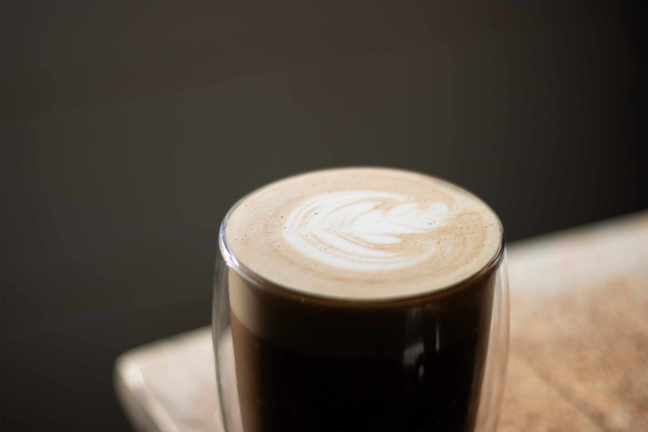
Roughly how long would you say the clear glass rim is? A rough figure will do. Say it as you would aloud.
seventy-nine millimetres
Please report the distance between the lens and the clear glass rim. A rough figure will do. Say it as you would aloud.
two hundred forty millimetres
